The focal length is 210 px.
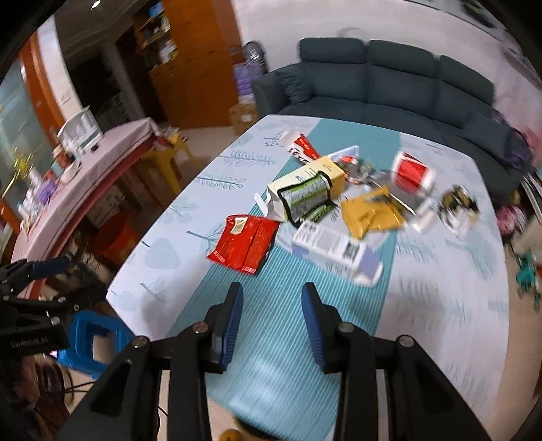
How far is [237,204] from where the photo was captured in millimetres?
353

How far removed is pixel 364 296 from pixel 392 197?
0.16 m

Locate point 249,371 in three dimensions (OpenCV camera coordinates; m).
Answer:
(-0.023, 0.162, 0.180)

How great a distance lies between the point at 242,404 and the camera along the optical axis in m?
0.15

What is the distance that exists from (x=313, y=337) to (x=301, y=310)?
14.5cm

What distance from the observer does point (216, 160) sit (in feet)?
1.55

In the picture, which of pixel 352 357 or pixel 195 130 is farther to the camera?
pixel 195 130

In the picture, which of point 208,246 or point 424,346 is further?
point 208,246

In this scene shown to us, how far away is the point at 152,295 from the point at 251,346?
0.563ft

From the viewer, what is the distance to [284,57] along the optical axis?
160.4 cm

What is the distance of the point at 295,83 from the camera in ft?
4.14

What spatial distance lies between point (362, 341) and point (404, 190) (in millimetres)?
299

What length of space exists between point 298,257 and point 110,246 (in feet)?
3.77

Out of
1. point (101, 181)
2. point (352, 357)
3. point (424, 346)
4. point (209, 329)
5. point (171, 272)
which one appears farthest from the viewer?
point (101, 181)

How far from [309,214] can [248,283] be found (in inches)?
5.20

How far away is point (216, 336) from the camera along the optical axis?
0.07 meters

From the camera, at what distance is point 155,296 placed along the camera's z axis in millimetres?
259

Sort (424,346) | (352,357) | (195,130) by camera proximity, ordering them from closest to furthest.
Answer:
(352,357) → (424,346) → (195,130)

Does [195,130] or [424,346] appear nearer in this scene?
[424,346]

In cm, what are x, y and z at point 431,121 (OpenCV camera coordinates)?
(120.2, -77.8, 108.8)

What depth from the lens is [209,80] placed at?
1829 millimetres

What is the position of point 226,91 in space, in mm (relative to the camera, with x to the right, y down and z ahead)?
(-468, -1381, 1884)

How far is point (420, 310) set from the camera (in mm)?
184
